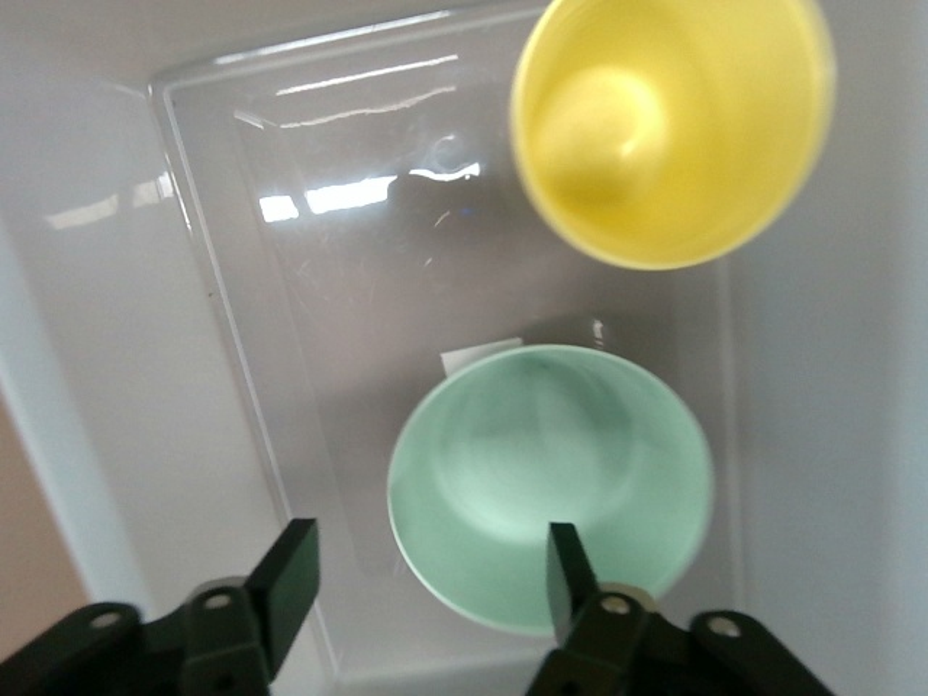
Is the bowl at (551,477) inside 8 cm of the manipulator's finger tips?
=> No
